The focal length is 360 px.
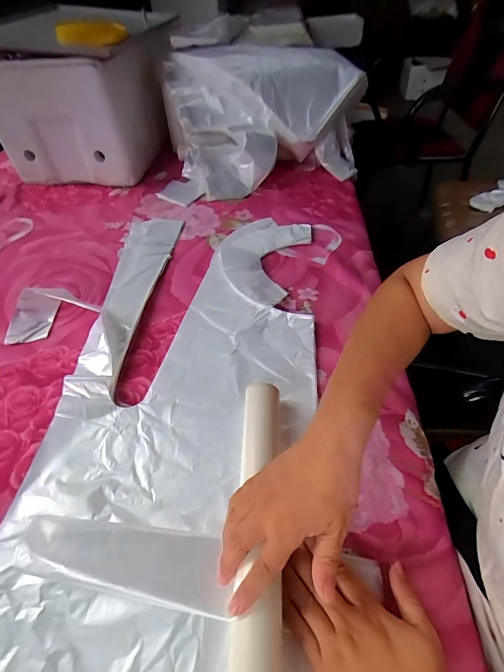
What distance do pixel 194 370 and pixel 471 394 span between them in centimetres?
40.8

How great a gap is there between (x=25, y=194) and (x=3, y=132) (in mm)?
119

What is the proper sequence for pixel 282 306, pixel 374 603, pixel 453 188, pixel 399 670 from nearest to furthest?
1. pixel 399 670
2. pixel 374 603
3. pixel 282 306
4. pixel 453 188

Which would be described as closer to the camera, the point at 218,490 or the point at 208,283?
the point at 218,490

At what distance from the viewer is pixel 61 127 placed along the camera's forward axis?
2.281 feet

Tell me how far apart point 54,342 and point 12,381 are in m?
0.074

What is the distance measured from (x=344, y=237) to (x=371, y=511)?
473 millimetres

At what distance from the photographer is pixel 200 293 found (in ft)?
1.814

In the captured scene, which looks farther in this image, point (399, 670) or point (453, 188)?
point (453, 188)

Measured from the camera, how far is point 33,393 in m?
0.451

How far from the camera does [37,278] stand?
595mm

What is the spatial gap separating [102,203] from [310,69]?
53.5 centimetres

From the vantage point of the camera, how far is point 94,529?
1.022 feet

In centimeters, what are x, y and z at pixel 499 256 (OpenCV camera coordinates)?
(18.7, -6.0, 26.9)

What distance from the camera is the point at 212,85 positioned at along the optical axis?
0.759 m

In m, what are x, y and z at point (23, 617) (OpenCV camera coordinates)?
(-0.190, 0.234, 0.296)

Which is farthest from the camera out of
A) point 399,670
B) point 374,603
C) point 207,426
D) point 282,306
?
point 282,306

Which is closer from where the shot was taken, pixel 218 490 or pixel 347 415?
pixel 347 415

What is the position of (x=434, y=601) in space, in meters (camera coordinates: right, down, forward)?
(0.155, 0.226, 0.302)

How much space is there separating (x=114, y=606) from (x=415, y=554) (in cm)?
26.8

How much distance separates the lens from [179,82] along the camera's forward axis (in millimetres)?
781

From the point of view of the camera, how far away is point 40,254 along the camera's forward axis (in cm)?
63.4

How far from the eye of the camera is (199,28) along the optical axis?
1.926 metres
